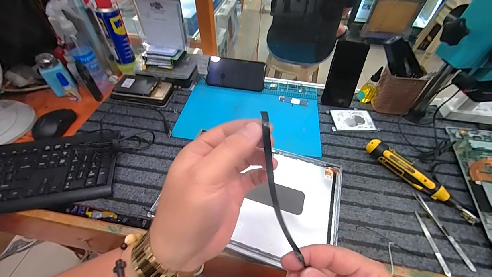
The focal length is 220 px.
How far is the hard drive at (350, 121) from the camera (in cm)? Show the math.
Edge pixels: (329, 110), (377, 129)
Real span across the line of sight ≈ 12.7 cm
Span in the image = √((377 − 329)² + (129 − 110)²) = 52 px
Distance from the camera = focal length × real span ÷ span in the image = 220 × 12.7 ÷ 52 = 53.7 cm
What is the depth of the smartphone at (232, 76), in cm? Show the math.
Edge pixels: (207, 69), (265, 76)
Real span across the line of sight ≈ 16.3 cm
Span in the image = √((265 − 207)² + (76 − 69)²) = 58 px
Distance from the camera = focal length × real span ÷ span in the image = 220 × 16.3 ÷ 58 = 61.8 cm
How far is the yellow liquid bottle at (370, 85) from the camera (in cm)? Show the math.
Edge pixels: (383, 67), (359, 101)
Real span across the line of sight ≈ 10.8 cm
Span in the image = √((383 − 359)² + (101 − 67)²) = 42 px
Distance from the camera = focal length × real span ÷ span in the image = 220 × 10.8 ÷ 42 = 56.6 cm
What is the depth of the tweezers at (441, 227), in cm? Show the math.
Edge pixels: (415, 193), (475, 272)
Real span across the line of sight ≈ 17.5 cm
Span in the image = √((475 − 415)² + (272 − 193)²) = 99 px
Distance from the camera = focal length × real span ÷ span in the image = 220 × 17.5 ÷ 99 = 38.9 cm
